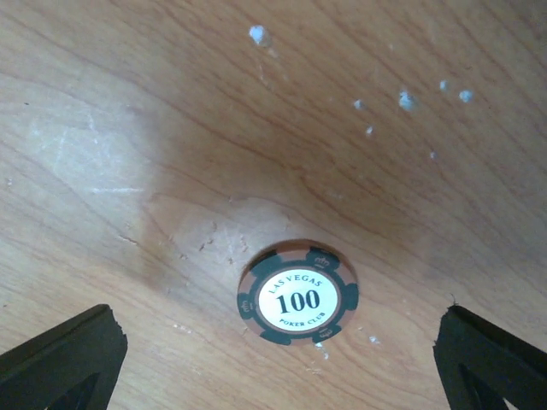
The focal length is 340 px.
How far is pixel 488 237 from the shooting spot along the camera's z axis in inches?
4.06

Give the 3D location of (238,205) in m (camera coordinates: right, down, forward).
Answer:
(-0.011, 0.000, 0.099)

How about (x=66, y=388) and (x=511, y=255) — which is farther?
(x=511, y=255)

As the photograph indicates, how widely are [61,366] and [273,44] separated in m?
0.087

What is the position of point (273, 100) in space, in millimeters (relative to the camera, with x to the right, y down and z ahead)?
(0, -27, 87)

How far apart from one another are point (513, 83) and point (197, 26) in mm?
81

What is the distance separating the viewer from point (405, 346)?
0.399 feet

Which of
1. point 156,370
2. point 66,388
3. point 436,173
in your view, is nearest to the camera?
point 66,388

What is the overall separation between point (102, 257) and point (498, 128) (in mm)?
123

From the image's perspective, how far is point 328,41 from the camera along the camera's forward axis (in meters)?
0.081

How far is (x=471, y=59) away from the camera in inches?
3.25

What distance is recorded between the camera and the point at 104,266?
108 mm

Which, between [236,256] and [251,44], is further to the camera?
[236,256]

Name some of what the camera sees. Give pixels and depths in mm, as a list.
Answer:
- single poker chip (297, 290): 108 mm

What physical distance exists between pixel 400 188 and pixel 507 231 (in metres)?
0.038

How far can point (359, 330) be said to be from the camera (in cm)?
11.9

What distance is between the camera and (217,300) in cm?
11.4

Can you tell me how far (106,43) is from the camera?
0.268 ft
